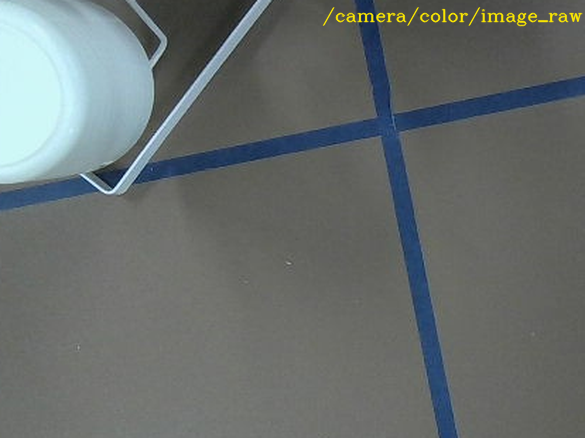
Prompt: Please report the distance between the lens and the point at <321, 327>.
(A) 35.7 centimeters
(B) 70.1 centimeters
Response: (A) 35.7 centimeters

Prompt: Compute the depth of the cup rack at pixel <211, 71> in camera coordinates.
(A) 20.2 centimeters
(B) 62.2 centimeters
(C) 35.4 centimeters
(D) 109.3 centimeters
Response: (C) 35.4 centimeters

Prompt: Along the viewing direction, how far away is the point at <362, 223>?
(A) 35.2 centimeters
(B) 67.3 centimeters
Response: (A) 35.2 centimeters

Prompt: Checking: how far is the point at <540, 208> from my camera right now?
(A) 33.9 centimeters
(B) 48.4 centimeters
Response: (A) 33.9 centimeters

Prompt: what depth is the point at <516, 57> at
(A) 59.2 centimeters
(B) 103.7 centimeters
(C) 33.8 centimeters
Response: (C) 33.8 centimeters

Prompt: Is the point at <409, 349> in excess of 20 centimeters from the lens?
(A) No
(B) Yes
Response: (B) Yes

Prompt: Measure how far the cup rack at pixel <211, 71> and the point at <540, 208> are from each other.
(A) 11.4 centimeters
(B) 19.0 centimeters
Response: (B) 19.0 centimeters

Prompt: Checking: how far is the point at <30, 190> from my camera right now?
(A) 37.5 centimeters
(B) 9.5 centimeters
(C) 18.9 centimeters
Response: (A) 37.5 centimeters

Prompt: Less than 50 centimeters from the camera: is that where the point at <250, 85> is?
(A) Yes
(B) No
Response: (A) Yes

